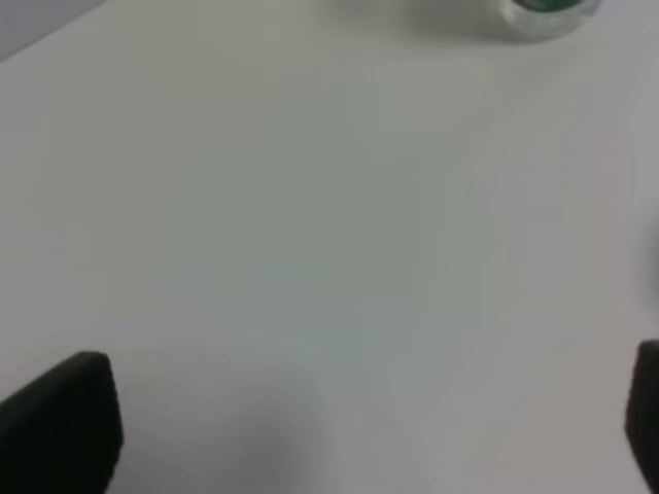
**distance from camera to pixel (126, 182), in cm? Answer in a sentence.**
Measured from the camera, pixel (126, 182) is 38.2 centimeters away.

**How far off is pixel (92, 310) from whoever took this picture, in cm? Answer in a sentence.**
The camera is separated from pixel (92, 310) by 35.0 centimeters.

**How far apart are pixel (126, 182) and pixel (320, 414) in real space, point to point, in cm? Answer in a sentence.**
The vector from pixel (126, 182) to pixel (320, 414) has a length of 19.1 centimeters.

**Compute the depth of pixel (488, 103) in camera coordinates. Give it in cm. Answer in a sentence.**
The estimated depth of pixel (488, 103) from the camera is 32.7 centimeters.

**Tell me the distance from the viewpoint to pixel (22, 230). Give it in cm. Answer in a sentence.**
The camera is separated from pixel (22, 230) by 39.2 centimeters.

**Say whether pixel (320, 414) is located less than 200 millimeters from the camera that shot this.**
nope

